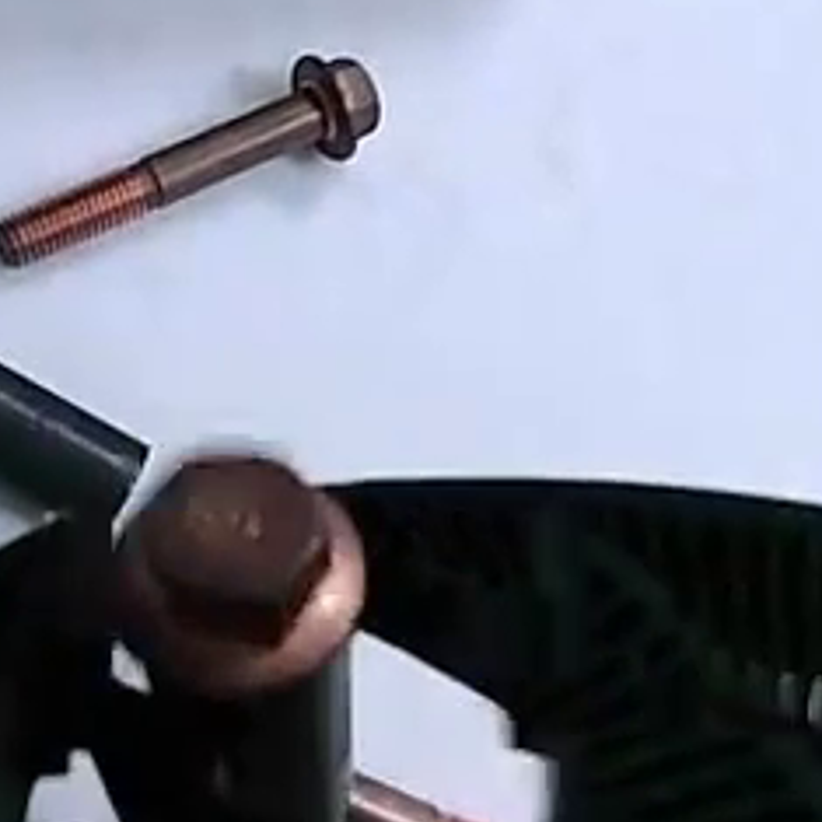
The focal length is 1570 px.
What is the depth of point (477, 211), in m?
0.306
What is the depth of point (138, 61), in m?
0.299
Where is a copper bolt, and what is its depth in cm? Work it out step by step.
Pixel: (330, 106)
Endpoints: (35, 203), (375, 92)
Size in pixels = √((375 - 35)² + (203 - 92)²) = 358 px
Real size ≈ 6.5 cm
Depth = focal length · real size / size in pixels = 1570 · 6.5 / 358 = 28.5 cm
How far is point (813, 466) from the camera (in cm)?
30.5
